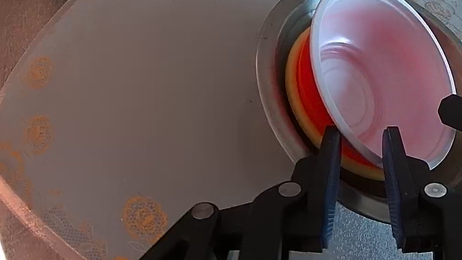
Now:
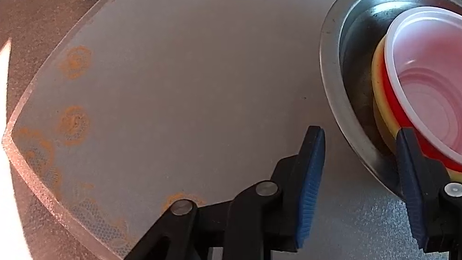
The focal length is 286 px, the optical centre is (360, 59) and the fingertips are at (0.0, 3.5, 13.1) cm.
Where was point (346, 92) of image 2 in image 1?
[280, 96]
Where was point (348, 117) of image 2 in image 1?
[281, 119]
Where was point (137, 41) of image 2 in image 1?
[95, 50]
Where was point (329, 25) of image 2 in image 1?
[267, 31]
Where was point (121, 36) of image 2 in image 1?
[80, 45]
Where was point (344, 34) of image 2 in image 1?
[282, 38]
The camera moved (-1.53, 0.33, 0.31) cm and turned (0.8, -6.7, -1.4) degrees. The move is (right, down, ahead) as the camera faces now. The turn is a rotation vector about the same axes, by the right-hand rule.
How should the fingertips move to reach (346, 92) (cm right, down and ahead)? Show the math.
Match in image 1: (280, 96)
Lens distortion: small
Without the rotation = (280, 96) rotated by (-0.8, 6.7, 1.4) degrees = (314, 98)
Disparity in x = 314 - 346 = -32 px
Pixels from centre = 314 - 360 = -46 px
Depth = (focal length · move right - pixels from centre · move ahead) / disparity = (286 · (-1.53) - (-46) · 0.31) / (-32) = (-437.58 - (-14.26)) / (-32) = -423.32 / (-32) = 13.2 cm
Right of the camera = (x - centre x) · depth / focal length = (346 - 360) · 13.2 / 286 = -0.6 cm
Down from the camera = (y - centre y) · depth / focal length = (92 - 59) · 13.2 / 286 = 1.5 cm
From the fingertips = (right, down, depth) - fingertips = (-0.6, 1.5, 13.2) - (0.0, 3.5, 13.1) = (-0.6, -2.0, 0.1) cm
Would closing now pinch that exact spot? no
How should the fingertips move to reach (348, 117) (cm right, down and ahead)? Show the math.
Match in image 1: (281, 119)
Lens distortion: too large to triangulate
Estimated depth ≈ 11.8 cm
Right of the camera = (x - centre x) · depth / focal length = (348 - 360) · 11.8 / 286 = -0.5 cm
Down from the camera = (y - centre y) · depth / focal length = (117 - 59) · 11.8 / 286 = 2.4 cm
From the fingertips = (right, down, depth) - fingertips = (-0.5, 2.4, 11.8) - (0.0, 3.5, 13.1) = (-0.5, -1.1, -1.3) cm
Would closing now pinch that exact spot? maybe
